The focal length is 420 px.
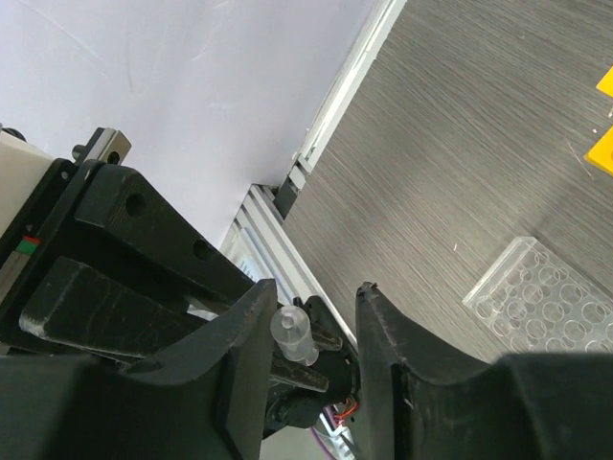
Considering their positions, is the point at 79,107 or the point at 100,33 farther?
the point at 79,107

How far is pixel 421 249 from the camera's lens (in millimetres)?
426

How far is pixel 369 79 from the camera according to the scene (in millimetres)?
481

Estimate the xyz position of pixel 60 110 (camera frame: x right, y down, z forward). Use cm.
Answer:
(-25.8, -12.5, 44.4)

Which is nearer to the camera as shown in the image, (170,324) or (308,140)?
(170,324)

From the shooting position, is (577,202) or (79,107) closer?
(577,202)

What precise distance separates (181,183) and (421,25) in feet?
1.21

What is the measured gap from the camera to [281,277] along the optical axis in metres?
0.59

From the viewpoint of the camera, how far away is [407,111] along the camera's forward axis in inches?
17.30

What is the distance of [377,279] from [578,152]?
23.4 cm

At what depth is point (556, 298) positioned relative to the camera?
0.33 metres

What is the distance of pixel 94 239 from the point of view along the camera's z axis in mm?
136

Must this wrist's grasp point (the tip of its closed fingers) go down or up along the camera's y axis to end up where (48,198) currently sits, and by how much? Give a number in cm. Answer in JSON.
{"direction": "up", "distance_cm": 3.0}

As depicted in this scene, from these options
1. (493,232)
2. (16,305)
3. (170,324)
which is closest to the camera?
(16,305)

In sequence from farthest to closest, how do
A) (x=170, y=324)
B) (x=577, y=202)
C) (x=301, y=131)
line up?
(x=301, y=131), (x=577, y=202), (x=170, y=324)

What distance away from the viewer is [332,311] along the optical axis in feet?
1.72

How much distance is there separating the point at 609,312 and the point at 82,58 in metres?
0.52

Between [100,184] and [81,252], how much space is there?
0.02m

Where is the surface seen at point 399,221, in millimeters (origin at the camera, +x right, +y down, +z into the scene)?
(102, -9, 446)

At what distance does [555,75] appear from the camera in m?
0.33

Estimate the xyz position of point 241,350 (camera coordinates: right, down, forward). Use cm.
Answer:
(-1.3, 2.4, 8.4)

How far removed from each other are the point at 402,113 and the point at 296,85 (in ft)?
0.58

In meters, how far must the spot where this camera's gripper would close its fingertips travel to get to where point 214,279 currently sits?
0.04

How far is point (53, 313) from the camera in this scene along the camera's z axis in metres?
0.12

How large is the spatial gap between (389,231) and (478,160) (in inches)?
4.86

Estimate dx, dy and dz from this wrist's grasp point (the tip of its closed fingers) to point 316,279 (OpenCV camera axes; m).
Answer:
(0.011, 0.046, 0.400)

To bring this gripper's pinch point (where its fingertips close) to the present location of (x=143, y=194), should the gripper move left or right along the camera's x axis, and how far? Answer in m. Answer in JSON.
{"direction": "left", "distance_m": 0.056}
